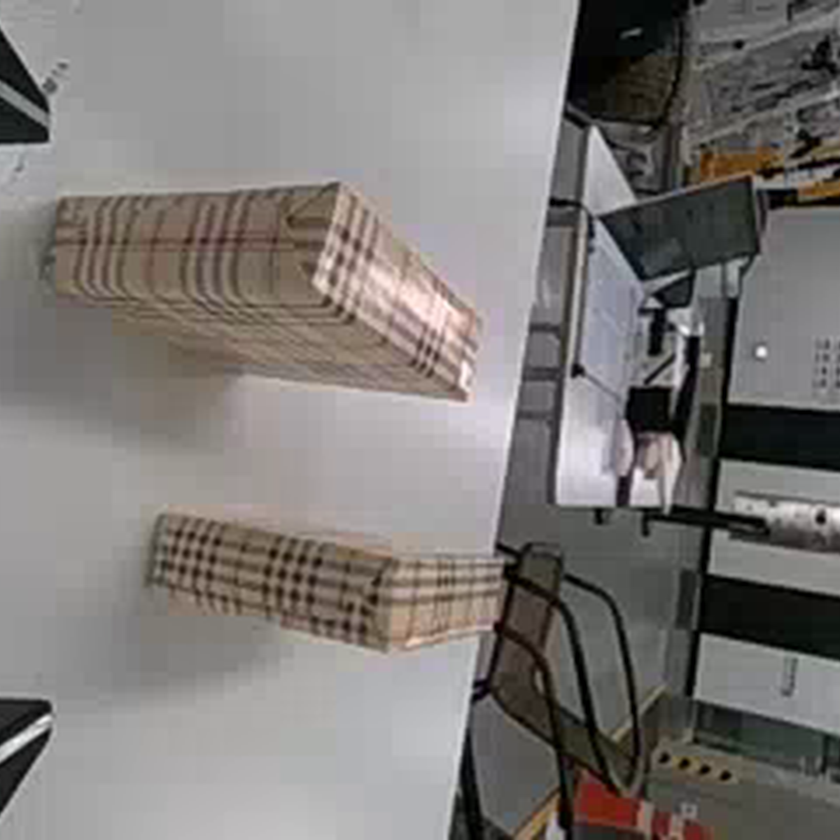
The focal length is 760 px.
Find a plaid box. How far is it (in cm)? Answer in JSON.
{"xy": [267, 274], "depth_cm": 19.0}
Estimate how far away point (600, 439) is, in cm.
135.5
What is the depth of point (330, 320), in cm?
20.2
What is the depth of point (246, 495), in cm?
33.0
